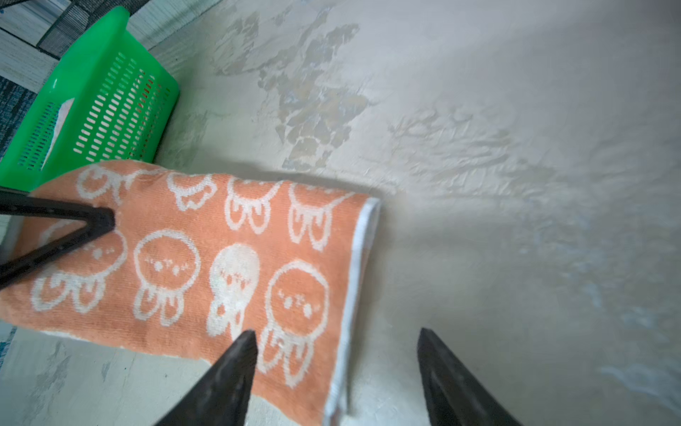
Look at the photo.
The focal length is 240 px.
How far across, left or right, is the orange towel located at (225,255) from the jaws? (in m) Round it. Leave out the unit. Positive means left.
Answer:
+0.08
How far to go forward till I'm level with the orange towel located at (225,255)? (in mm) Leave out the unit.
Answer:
90
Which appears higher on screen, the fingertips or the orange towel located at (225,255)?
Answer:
the orange towel located at (225,255)
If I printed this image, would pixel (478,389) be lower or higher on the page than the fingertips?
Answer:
lower
